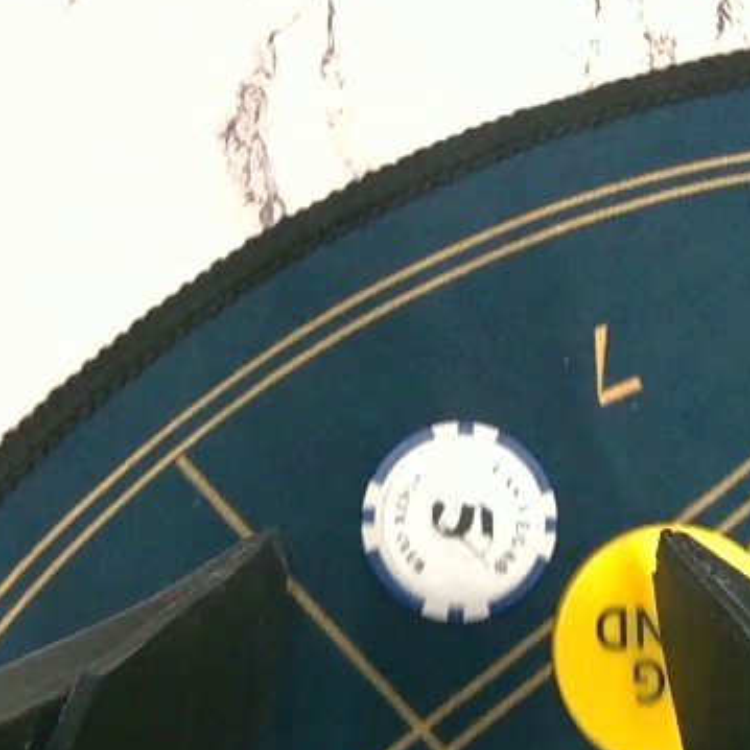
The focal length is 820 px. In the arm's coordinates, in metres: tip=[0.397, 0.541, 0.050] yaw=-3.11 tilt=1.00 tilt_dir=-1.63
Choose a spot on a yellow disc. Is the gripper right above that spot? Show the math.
Yellow disc: at (629, 640)
Going straight down, the gripper lands at: (458, 554)
Gap right in the picture ~ 0.034 m
Gap up in the picture ~ -0.018 m
Picture right, in the arm's axes = (cos(yaw), sin(yaw)) = (cos(-3.11), sin(-3.11)) = (-1.000, -0.032)
Picture up, in the arm's axes = (-sin(yaw), cos(yaw)) = (0.032, -1.000)
Move = gap right * picture right + gap up * picture up = 0.034 * (-1.000, -0.032) + (-0.018) * (0.032, -1.000) = (-0.035, 0.017) m
Goal = tip + move = (0.397, 0.541) + (-0.035, 0.017) = (0.362, 0.558) m
Distance to move = sqrt((-0.035)**2 + 0.017**2) = 0.039 m
Lined up (within 0.02 m)? 0.039 >= 0.02, so no
